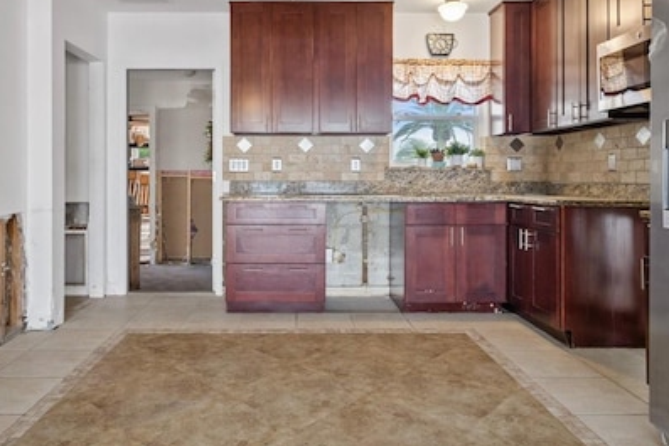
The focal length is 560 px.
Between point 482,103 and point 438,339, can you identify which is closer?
point 438,339

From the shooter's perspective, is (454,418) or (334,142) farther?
(334,142)

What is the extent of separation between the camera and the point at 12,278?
3.62 m

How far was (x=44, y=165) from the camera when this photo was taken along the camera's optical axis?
369 centimetres

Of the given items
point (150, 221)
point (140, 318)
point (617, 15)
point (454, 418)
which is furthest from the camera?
point (150, 221)

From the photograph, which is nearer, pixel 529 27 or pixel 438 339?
pixel 438 339

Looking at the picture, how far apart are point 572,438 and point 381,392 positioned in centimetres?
83

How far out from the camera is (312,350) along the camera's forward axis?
11.4 feet

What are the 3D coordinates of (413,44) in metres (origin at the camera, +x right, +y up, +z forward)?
(0.71, 1.62, 5.11)

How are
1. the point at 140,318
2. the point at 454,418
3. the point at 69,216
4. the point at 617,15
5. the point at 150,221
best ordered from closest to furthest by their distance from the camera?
the point at 454,418, the point at 617,15, the point at 140,318, the point at 69,216, the point at 150,221

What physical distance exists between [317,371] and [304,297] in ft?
4.37

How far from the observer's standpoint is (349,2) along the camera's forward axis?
15.1 feet

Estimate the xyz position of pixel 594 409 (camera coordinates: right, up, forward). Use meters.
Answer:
(1.15, -0.83, 2.75)

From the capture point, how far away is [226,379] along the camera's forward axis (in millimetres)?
2957

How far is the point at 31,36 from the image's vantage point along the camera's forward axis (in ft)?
11.9

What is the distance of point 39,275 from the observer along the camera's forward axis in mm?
3747

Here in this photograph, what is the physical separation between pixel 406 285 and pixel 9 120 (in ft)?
10.1

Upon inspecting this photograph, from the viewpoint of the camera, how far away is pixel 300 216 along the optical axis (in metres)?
4.37

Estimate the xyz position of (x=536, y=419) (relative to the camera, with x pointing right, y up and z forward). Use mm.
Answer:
(856, -840, 2602)

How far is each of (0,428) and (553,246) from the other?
3282mm

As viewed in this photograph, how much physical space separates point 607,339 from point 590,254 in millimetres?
527

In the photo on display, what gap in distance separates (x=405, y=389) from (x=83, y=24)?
3.63 m

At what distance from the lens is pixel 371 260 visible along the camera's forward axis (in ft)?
17.0
